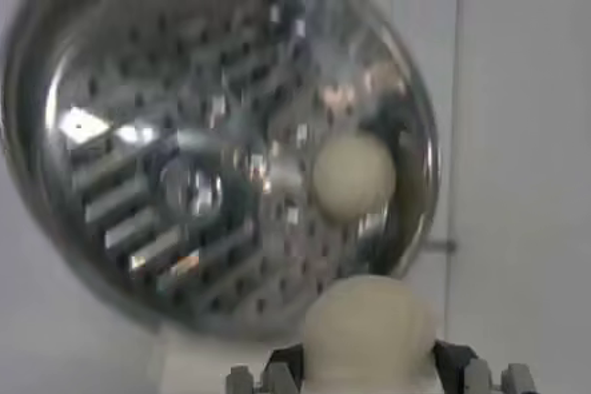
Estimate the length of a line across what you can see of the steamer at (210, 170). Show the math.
Real span ≈ 28.7 cm
Opposite edges: (11, 170), (438, 170)
Span in pixels = 438 − 11 = 427 px
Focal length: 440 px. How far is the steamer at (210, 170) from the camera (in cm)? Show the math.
Distance from the camera = focal length × real span / span in pixels = 440 × 28.7 / 427 = 29.6 cm
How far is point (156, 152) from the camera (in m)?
0.339
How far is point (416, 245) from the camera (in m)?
0.343
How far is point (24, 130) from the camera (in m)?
0.266
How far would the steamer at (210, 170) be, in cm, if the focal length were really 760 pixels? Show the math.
Distance from the camera = focal length × real span / span in pixels = 760 × 28.7 / 427 = 51.1 cm
